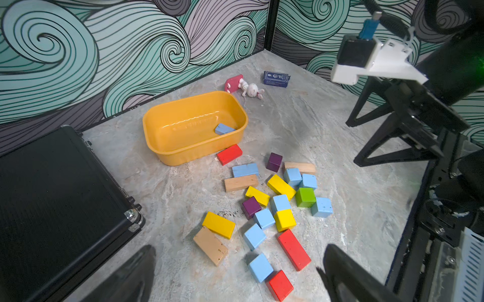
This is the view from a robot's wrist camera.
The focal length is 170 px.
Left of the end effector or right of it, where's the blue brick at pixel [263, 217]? Right for the blue brick at pixel [263, 217].
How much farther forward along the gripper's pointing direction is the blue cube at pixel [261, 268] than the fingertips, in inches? It's 4.2 inches.
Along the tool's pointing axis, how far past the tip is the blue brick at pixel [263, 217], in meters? 0.177 meters more.
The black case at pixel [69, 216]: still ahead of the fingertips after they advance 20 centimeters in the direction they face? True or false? False.
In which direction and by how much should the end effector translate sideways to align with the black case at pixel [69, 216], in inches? Something like 10.9 inches to the left.
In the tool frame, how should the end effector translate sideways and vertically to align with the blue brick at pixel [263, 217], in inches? Move the gripper 1.8 inches to the right and 6.4 inches down.
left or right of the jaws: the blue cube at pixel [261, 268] Right, that's it.
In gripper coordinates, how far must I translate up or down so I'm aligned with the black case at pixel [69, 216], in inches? In the tool frame, the vertical correction needed to align with the black case at pixel [69, 216] is 4.8 inches down.
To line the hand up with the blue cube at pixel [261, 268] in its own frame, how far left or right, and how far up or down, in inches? The sideways and vertical offset from the gripper's axis to the blue cube at pixel [261, 268] is 1.4 inches to the right and 7.7 inches down.
